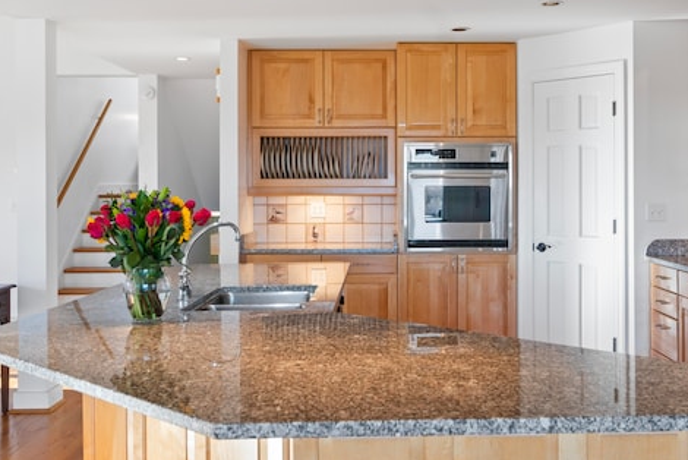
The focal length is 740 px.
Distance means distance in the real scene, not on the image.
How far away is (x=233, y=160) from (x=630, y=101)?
8.52ft

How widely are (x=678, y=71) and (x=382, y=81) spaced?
2000mm

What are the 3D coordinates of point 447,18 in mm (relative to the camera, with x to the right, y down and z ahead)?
(614, -1259, 4365)

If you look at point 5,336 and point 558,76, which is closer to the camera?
point 5,336

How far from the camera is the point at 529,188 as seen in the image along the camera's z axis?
199 inches

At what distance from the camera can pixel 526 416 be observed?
1279 mm

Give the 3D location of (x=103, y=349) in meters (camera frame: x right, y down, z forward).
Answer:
(-0.62, 0.30, 1.97)

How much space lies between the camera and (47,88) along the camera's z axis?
458cm

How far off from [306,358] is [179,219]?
2.60 ft

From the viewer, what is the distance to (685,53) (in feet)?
14.0

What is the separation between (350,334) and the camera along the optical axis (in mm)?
2079

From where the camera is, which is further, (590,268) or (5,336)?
(590,268)

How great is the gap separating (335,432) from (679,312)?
316cm

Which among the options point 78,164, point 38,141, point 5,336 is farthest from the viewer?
point 78,164

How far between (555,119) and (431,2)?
1.37 metres

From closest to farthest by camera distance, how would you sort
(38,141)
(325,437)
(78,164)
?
(325,437)
(38,141)
(78,164)

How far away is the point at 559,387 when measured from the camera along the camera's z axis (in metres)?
1.45

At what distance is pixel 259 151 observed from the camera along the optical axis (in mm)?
5419

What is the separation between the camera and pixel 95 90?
28.9 ft

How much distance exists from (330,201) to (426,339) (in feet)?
12.3

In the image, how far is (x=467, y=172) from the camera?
513cm

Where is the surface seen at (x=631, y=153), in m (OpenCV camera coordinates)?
(1.72, -0.46, 4.33)

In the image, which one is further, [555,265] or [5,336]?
[555,265]
